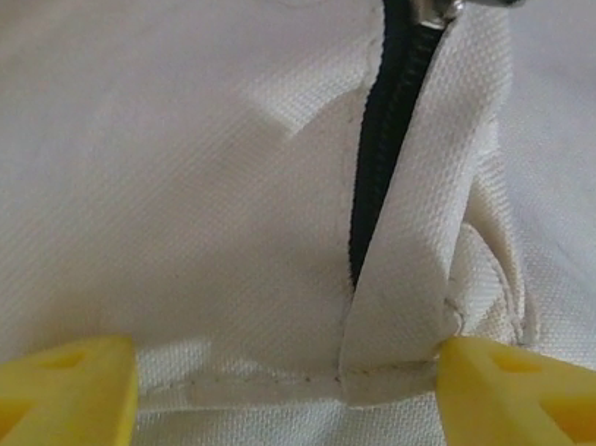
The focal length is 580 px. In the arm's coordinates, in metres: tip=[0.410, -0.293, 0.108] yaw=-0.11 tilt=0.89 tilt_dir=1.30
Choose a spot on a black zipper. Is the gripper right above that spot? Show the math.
Black zipper: pixel (387, 151)
Where the gripper would land: (282, 369)
Offset right in the image ~ 0.014 m
Offset up in the image ~ 0.034 m
Image right, in the arm's axes = (cos(yaw), sin(yaw)) = (cos(-0.11), sin(-0.11)) = (0.994, -0.110)
Image up, in the arm's axes = (-sin(yaw), cos(yaw)) = (0.110, 0.994)
Move = offset right * image right + offset up * image up = 0.014 * (0.994, -0.110) + 0.034 * (0.110, 0.994) = (0.018, 0.032) m
Goal = tip + move = (0.410, -0.293) + (0.018, 0.032) = (0.428, -0.261) m
Distance to move = sqrt(0.018**2 + 0.032**2) = 0.037 m
Lined up (within 0.02 m)? 0.037 >= 0.02, so no
